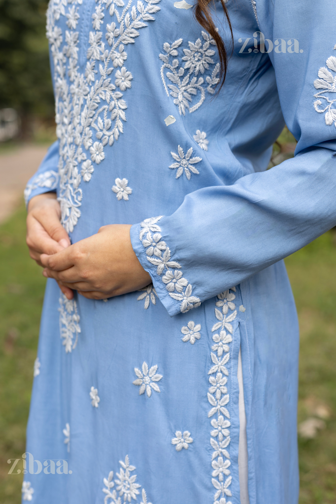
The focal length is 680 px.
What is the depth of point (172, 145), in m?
0.91
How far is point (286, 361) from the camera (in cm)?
100.8
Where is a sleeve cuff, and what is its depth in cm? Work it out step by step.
Location: (162, 266)
Edge pixels: (140, 223), (185, 312)
Span in the image = sqrt((185 - 140)^2 + (312 - 223)^2) = 100 px
Physical span: about 13.0 cm
Distance from the camera = focal length * physical span / span in the image = 680 * 13.0 / 100 = 88.4 cm
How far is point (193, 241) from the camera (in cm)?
85.3
